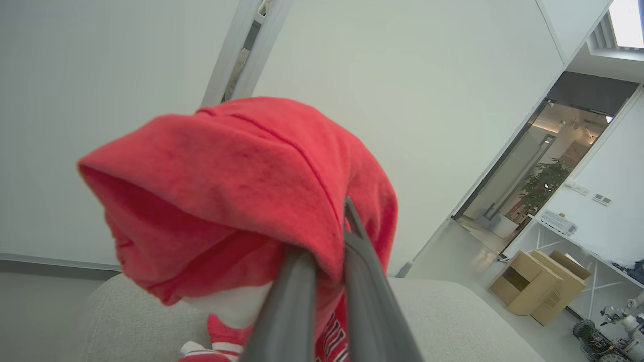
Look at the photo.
How far into the scene is the spot at pixel [88, 98], counting from the camera, in inches? 17.3
Please report the distance between the lens and the spot at pixel [481, 113]. (in inches) 33.4
From the camera's point of view, which is nearer: the spot at pixel [502, 22] or the spot at pixel [159, 33]? spot at pixel [159, 33]
Which of the spot at pixel [497, 216] and the spot at pixel [475, 337] is the camera farther from? spot at pixel [497, 216]
The spot at pixel [403, 241] is how far from the camera, in inches? 42.3
